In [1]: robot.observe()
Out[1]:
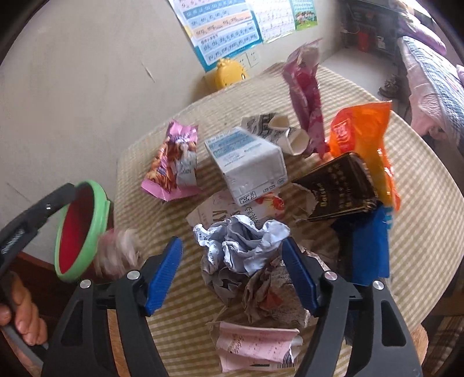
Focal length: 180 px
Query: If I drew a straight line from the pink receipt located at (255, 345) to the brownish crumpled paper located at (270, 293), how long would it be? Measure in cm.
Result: about 5.5 cm
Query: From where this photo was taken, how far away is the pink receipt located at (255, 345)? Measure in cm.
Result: about 10.6 cm
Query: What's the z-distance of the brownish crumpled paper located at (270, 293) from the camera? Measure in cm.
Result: about 10.8 cm
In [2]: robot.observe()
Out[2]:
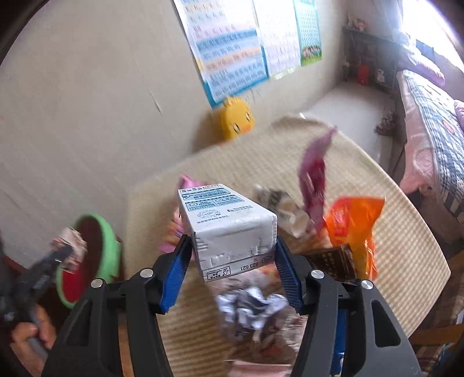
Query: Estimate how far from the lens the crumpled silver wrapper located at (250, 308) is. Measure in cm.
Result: about 14.9 cm
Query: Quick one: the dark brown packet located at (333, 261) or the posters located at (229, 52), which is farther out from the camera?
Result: the posters
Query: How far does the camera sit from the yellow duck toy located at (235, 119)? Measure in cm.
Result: about 65.9 cm
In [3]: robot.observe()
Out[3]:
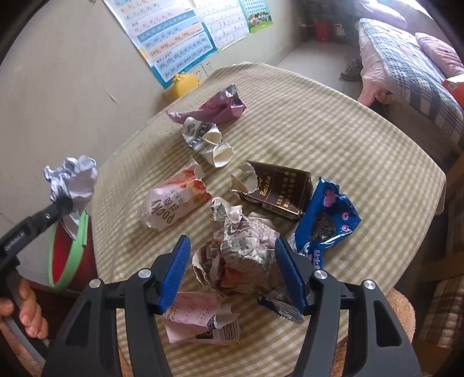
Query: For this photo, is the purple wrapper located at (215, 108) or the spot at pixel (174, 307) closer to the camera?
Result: the spot at pixel (174, 307)
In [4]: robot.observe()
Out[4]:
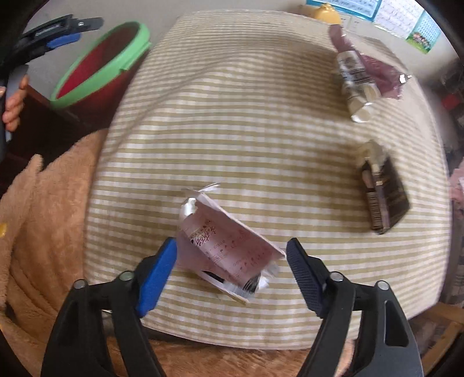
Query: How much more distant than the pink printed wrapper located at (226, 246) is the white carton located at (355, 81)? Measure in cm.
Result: about 2.3 cm
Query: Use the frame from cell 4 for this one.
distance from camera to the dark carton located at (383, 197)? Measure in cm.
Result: about 12.1 cm
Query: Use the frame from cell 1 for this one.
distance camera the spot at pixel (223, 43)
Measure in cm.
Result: about 52.8 cm
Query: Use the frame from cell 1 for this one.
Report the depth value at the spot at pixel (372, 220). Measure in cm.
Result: about 10.8 cm
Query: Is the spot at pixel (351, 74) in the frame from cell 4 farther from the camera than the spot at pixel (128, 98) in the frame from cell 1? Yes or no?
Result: no
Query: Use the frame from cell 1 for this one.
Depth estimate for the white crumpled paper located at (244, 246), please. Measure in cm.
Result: about 12.6 cm
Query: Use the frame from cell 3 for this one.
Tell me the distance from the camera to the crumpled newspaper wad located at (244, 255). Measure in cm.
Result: about 11.2 cm
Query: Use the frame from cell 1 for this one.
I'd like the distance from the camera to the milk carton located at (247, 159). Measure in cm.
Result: about 13.6 cm
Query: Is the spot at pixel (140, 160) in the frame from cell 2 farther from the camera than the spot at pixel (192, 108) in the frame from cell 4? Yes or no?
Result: yes
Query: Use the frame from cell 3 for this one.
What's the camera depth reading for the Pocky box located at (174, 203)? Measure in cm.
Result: about 20.0 cm
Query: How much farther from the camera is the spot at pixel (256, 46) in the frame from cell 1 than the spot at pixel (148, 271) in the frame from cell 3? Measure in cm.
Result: 56.3 cm
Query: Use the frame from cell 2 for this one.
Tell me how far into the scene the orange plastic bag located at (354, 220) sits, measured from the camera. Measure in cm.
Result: about 16.1 cm
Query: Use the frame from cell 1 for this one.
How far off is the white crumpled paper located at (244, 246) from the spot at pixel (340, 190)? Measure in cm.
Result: about 9.4 cm
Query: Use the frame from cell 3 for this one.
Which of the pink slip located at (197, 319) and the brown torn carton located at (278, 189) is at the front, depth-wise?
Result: the pink slip
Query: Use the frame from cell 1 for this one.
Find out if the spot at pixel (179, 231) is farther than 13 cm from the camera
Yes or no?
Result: yes
